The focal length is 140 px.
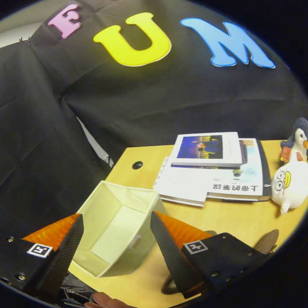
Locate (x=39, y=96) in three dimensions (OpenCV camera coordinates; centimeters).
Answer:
(-62.6, -40.2, 52.1)

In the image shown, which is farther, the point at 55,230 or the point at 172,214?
the point at 172,214

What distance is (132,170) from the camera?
2.126 ft

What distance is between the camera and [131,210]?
432 mm

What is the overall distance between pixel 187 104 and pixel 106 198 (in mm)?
504

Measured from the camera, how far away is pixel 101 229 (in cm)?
36.0

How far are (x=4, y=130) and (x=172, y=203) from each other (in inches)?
34.11

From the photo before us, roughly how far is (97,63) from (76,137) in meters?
0.53

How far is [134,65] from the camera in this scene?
448mm

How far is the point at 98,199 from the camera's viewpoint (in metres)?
0.35

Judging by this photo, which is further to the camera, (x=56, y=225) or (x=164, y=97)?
(x=164, y=97)

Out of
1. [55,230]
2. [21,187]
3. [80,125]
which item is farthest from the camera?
[80,125]

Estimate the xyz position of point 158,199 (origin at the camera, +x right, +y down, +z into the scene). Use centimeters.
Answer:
(1.4, 10.8, 27.6)

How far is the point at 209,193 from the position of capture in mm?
348

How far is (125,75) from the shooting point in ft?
1.62

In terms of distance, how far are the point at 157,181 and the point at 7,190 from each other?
750 mm

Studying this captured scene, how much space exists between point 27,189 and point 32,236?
722 mm

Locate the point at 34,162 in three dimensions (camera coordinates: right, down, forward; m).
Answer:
(-0.622, 0.054, 0.523)

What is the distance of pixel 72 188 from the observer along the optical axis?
720 mm

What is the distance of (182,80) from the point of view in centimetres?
45.4

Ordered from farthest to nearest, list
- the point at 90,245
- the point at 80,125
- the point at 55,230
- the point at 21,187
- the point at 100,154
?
the point at 100,154 > the point at 80,125 > the point at 21,187 > the point at 90,245 > the point at 55,230

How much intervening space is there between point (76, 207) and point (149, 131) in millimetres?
709

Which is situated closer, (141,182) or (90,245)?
(90,245)
